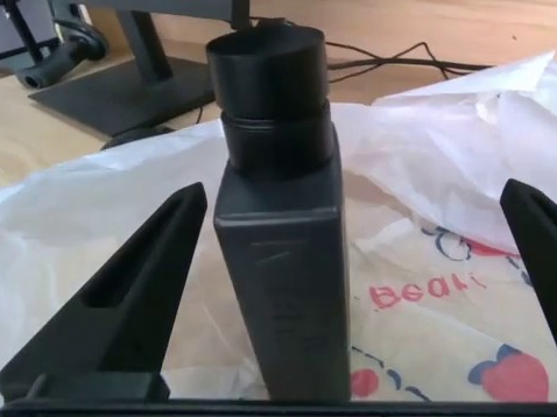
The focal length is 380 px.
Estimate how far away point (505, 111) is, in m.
0.196
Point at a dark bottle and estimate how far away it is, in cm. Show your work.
Location: (279, 202)
Opposite edges: (214, 218), (343, 211)
Size in the image = √((343 − 214)² + (218 − 211)²) = 129 px
True size ≈ 3.7 cm
Distance = focal length × true size ÷ size in the image = 380 × 3.7 ÷ 129 = 10.9 cm
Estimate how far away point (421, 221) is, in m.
0.218
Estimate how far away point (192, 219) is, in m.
0.114
